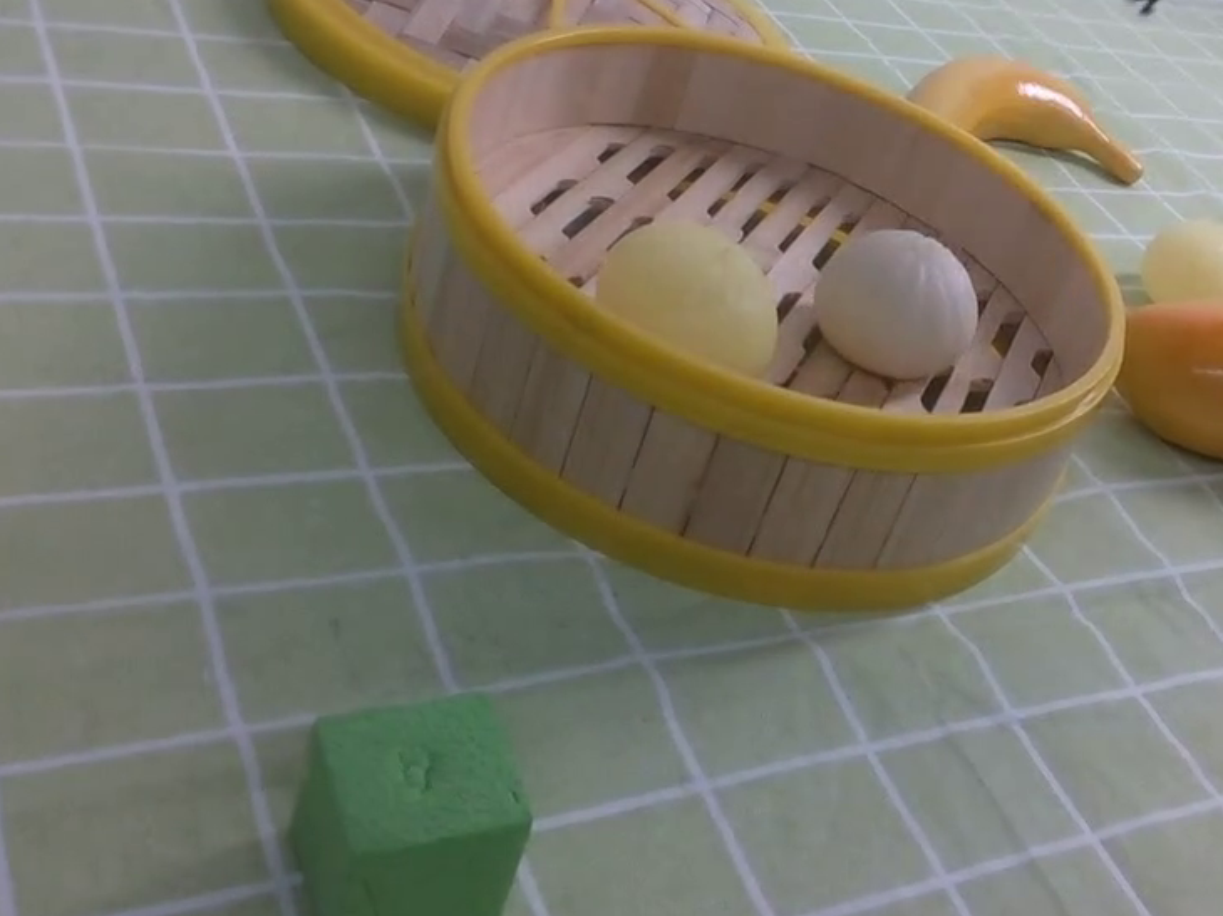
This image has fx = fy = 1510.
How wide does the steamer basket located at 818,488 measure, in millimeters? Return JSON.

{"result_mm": 189}

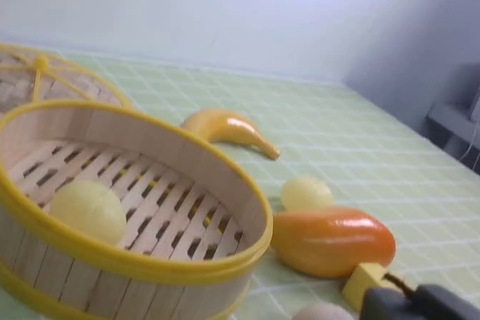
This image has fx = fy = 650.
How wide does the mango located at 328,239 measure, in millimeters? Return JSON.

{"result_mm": 59}

